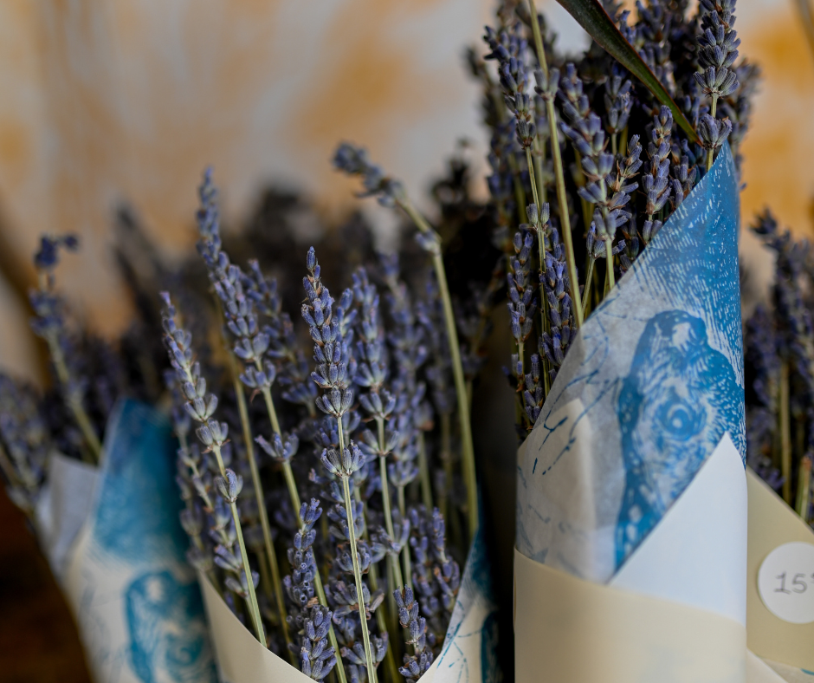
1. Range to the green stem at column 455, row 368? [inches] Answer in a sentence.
The depth is 12.3 inches.
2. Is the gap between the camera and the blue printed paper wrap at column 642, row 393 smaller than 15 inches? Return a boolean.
true
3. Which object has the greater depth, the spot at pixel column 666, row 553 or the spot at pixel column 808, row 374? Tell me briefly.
The spot at pixel column 808, row 374.
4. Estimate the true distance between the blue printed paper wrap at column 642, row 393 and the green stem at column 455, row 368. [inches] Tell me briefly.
About 3.4 inches, straight-line.
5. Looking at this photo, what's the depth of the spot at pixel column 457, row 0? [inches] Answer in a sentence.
I'd say 16.7 inches.
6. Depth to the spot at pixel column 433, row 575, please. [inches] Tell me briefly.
11.6 inches.
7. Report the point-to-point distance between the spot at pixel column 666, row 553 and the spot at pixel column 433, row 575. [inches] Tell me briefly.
Best guess: 3.5 inches.
